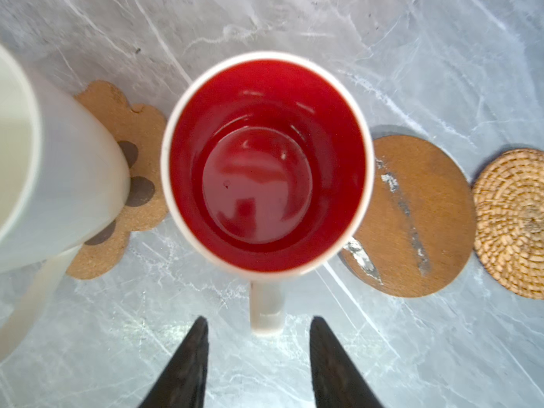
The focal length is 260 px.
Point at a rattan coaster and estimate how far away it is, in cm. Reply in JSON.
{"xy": [537, 218], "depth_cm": 20.2}
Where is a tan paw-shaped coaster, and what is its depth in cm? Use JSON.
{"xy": [136, 124], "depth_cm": 18.5}
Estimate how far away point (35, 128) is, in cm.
8.1
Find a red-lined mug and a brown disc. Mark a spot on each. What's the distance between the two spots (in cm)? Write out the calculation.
Red-lined mug: at (268, 148), depth ≈ 18.0 cm
Brown disc: at (407, 252), depth ≈ 18.5 cm
Offset across the image ≈ 12.1 cm
Depth offset = 18.5 - 18.0 = 0.5 cm
Distance = √(offset across the image² + depth offset²) = √(12.1² + 0.5²) = 12.1 cm
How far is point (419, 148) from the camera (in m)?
0.195
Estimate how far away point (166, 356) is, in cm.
17.8
